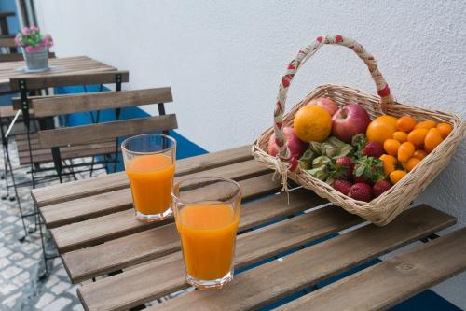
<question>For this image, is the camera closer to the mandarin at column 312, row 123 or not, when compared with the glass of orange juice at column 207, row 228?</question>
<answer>No.</answer>
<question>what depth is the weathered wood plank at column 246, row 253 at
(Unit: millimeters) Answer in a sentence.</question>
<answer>The weathered wood plank at column 246, row 253 has a depth from the camera of 939 mm.</answer>
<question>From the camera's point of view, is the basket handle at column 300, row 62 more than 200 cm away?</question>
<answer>No.</answer>
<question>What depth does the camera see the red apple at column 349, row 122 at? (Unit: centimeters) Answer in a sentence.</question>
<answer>The depth of the red apple at column 349, row 122 is 107.8 cm.</answer>
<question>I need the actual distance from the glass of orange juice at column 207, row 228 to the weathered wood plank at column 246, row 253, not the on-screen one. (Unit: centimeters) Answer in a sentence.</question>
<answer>The distance of the glass of orange juice at column 207, row 228 from the weathered wood plank at column 246, row 253 is about 8.7 cm.</answer>
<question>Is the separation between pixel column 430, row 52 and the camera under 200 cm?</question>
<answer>Yes.</answer>
